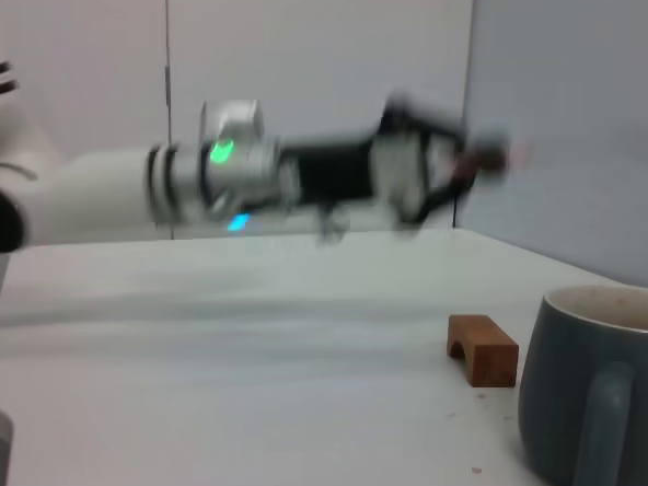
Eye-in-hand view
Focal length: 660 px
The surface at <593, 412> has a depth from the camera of 11.0 in.
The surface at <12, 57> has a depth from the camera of 29.8 in.
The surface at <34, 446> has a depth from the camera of 13.5 in.
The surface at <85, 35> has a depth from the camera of 30.5 in.
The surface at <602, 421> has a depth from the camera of 10.9 in.
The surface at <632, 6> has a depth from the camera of 27.0 in.
